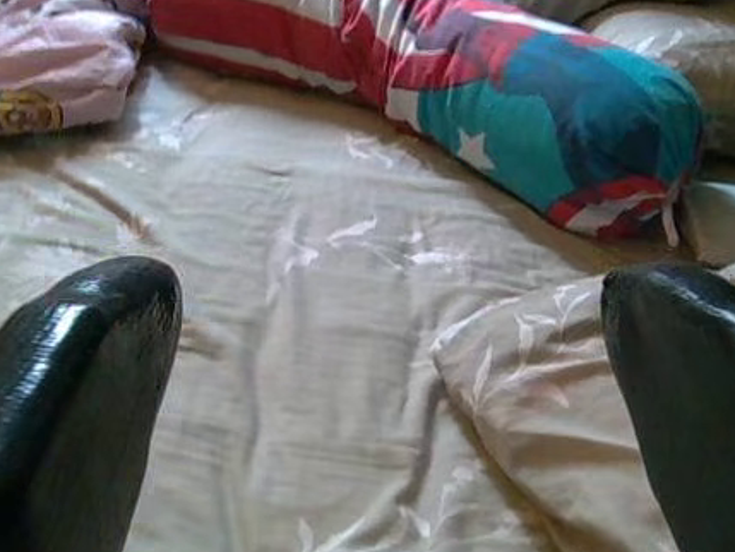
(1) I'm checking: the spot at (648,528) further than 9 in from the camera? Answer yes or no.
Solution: yes
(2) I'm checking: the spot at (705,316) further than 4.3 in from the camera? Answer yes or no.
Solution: no
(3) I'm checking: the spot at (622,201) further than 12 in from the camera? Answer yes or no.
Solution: yes
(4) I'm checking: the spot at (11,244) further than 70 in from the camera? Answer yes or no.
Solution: no
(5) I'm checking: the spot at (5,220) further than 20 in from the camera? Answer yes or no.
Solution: yes
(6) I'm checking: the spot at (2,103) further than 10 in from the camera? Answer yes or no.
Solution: yes
